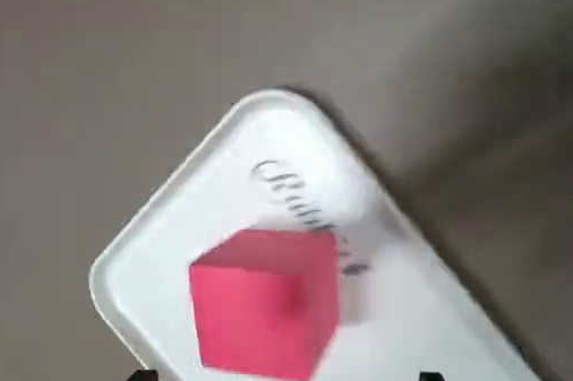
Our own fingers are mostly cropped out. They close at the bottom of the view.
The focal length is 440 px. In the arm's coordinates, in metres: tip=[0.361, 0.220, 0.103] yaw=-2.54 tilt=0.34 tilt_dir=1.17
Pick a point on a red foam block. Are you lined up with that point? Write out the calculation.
Red foam block: pixel (263, 286)
Going straight down, the gripper lands at: (354, 271)
Gap right in the image: about -0.031 m
Gap up in the image: about 0.012 m, after correcting for the viewing angle (in raw pixels, the point is below the landing spot)
Image right, in the arm's axes = (cos(yaw), sin(yaw)) = (cos(-2.54), sin(-2.54)) = (-0.824, -0.566)
Image up, in the arm's axes = (-sin(yaw), cos(yaw)) = (0.566, -0.824)
Move = gap right * image right + gap up * image up = -0.031 * (-0.824, -0.566) + 0.012 * (0.566, -0.824) = (0.032, 0.008) m
New position = tip + move = (0.361, 0.220) + (0.032, 0.008) = (0.393, 0.228) m
Length of the move = sqrt(0.032^2 + 0.008^2) = 0.033 m
Lined up (within 0.02 m)? 0.033 >= 0.02, so no
